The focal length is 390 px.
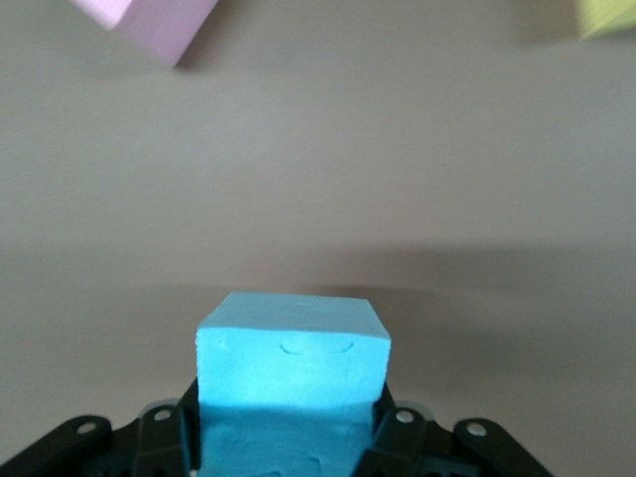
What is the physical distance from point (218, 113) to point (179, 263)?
109 millimetres

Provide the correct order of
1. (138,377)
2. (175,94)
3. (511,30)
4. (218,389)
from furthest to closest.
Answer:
(138,377), (175,94), (511,30), (218,389)

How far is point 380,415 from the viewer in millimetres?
119

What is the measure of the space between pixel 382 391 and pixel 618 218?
0.713 ft

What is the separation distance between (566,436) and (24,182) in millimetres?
427

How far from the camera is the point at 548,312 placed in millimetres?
255

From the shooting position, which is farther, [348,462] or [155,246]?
[155,246]

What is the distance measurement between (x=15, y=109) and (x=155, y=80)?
107mm

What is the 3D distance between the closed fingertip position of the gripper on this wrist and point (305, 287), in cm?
10.8

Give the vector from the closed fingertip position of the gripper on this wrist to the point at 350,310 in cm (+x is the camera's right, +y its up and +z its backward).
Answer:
(2.3, 3.2, 1.0)

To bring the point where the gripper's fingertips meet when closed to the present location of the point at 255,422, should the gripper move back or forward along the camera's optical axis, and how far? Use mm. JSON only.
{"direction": "back", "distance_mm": 41}

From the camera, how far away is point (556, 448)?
0.874 ft

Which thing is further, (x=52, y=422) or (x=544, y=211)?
(x=52, y=422)

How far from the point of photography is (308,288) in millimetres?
268

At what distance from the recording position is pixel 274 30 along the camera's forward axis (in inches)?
9.84

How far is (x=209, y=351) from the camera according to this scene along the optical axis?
11.8cm

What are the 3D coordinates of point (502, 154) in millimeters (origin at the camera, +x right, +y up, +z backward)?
(117, 55, -246)

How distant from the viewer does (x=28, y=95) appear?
270 mm

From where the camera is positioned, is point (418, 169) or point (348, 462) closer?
point (348, 462)

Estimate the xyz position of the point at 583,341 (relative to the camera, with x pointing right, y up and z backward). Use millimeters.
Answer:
(177, -68, -256)

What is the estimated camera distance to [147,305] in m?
0.28

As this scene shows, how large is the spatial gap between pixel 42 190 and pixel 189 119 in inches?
4.85

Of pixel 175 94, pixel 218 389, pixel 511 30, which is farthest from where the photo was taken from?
pixel 175 94

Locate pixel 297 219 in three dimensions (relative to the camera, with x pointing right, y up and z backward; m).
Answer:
(-0.016, 0.014, -0.263)

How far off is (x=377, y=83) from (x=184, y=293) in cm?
19.6

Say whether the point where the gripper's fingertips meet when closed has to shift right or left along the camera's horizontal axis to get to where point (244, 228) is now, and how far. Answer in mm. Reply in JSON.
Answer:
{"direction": "left", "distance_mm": 42}

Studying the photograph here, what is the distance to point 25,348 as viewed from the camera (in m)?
0.29
